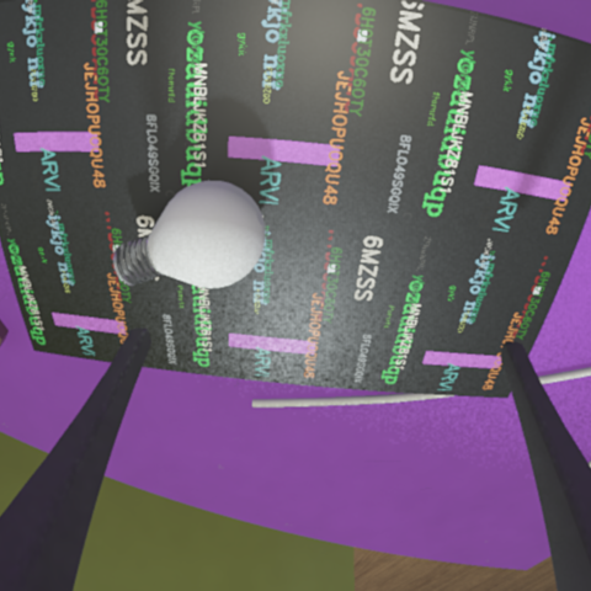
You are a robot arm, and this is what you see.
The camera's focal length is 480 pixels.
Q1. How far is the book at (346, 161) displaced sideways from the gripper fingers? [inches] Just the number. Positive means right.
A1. 0.2

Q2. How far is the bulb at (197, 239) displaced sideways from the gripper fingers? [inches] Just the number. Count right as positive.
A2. -1.1

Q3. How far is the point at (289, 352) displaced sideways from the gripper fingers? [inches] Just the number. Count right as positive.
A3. -0.5

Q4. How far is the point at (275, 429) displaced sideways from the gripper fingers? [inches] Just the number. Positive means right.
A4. -0.9

